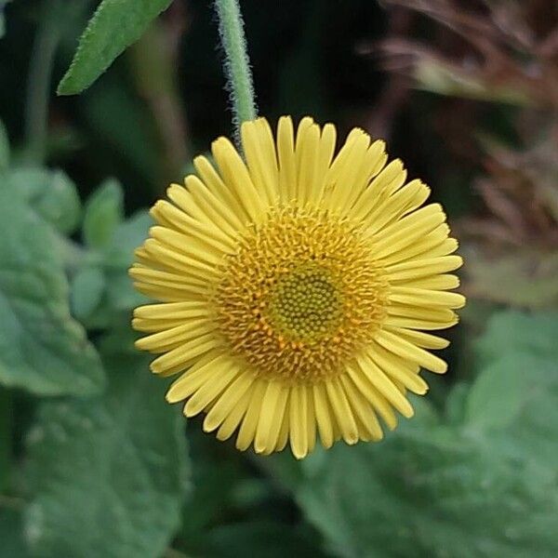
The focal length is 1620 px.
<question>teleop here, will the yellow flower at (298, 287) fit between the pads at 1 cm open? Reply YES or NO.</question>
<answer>NO</answer>
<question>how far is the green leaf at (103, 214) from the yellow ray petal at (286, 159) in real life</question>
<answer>~3.1 cm</answer>
